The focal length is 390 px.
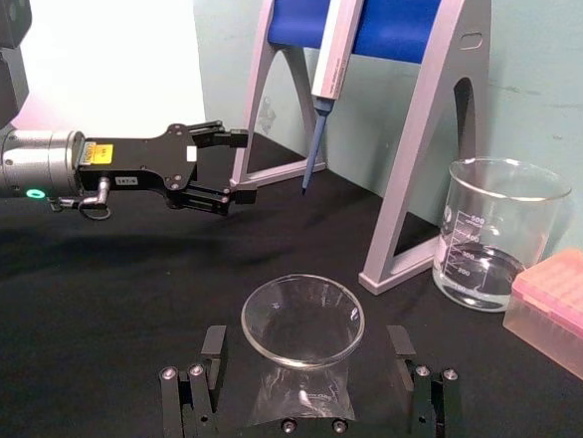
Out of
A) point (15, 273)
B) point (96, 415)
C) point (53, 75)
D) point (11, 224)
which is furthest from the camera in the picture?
point (53, 75)

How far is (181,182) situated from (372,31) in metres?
0.224

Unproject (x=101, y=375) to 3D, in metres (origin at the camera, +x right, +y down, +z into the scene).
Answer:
(-0.142, 0.117, 0.292)

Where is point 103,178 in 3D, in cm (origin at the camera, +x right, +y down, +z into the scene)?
(-15.6, -3.4, 32.3)

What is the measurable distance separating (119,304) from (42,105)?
764mm

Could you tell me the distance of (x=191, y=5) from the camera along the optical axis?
945 millimetres

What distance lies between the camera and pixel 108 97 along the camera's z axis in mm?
953

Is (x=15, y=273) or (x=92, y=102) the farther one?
(x=92, y=102)

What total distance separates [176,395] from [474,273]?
11.45 inches

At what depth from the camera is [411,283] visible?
391 mm

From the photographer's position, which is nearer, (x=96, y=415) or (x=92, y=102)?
(x=96, y=415)

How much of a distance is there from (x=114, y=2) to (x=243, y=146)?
72.5 centimetres

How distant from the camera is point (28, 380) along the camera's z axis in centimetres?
28.8

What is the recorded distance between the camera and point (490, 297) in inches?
13.60

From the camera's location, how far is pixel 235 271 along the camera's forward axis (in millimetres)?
405

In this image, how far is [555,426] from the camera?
0.260 metres

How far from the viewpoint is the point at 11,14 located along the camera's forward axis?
0.226m

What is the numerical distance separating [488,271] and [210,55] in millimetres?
836

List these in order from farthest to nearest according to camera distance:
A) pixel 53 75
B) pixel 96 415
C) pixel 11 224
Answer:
pixel 53 75
pixel 11 224
pixel 96 415

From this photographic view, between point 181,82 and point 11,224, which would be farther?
point 181,82

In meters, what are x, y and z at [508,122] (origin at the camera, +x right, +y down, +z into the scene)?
(0.214, -0.095, 0.383)

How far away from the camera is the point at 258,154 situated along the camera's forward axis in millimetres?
713

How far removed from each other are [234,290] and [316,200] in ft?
0.703
